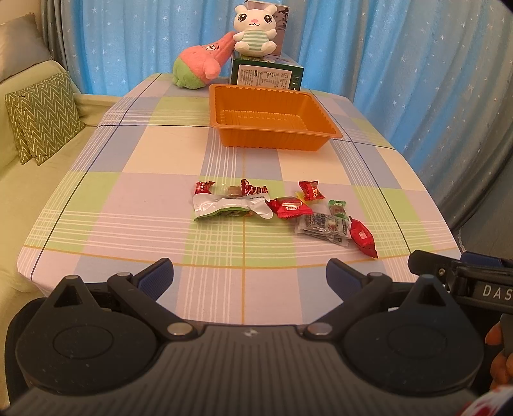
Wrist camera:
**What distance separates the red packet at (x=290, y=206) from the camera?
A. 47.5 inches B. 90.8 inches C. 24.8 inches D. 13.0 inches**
D. 13.0 inches

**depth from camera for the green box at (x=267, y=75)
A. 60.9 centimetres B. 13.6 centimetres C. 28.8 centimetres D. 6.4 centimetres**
A. 60.9 centimetres

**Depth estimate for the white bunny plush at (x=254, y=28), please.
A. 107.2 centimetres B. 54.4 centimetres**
B. 54.4 centimetres

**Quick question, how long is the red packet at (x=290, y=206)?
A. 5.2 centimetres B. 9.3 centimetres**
A. 5.2 centimetres

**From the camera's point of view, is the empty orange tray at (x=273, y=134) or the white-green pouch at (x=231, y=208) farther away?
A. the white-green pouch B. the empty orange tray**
B. the empty orange tray

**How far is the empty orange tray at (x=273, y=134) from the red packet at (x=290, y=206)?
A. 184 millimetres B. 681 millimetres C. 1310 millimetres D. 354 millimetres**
A. 184 millimetres

